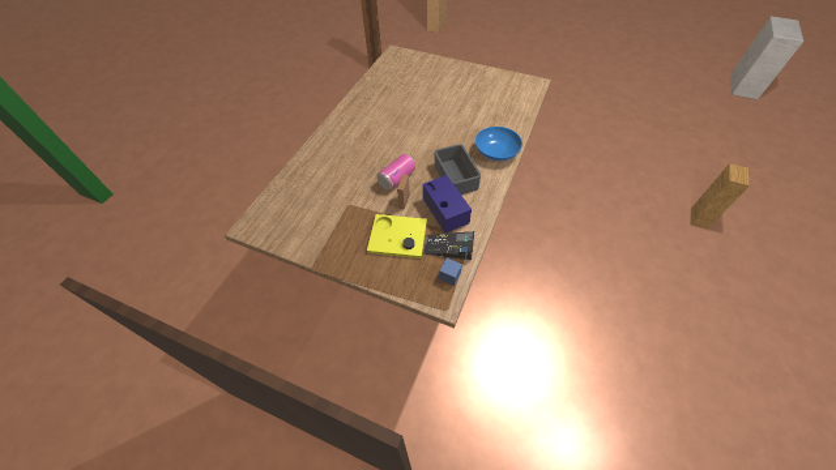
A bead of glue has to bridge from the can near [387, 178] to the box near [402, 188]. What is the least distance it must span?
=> approximately 3.0 cm
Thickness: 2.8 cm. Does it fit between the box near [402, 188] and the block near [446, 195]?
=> yes
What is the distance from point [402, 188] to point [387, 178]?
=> approximately 9.4 cm
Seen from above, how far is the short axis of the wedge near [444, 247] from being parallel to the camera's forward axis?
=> approximately 9°
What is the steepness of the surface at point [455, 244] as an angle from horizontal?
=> approximately 18°
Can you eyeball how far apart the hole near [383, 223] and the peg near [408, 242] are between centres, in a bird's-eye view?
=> approximately 10.9 cm
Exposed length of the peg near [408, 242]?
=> approximately 1.1 cm
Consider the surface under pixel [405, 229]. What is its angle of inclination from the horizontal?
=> approximately 0°
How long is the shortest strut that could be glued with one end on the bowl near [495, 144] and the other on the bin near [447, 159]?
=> approximately 4.8 cm
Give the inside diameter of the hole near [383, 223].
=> approximately 5.0 cm
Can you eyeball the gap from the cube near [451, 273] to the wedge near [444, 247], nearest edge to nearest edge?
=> approximately 3.1 cm
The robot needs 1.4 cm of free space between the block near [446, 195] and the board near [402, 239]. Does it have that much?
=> yes
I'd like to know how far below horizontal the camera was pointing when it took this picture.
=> approximately 54°
